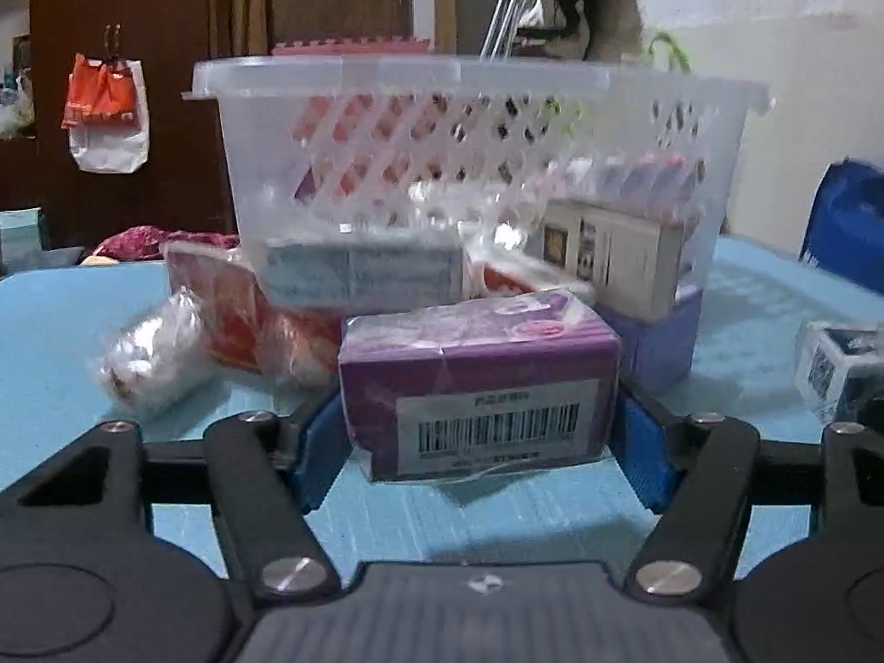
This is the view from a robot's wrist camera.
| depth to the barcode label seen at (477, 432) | 13 centimeters |
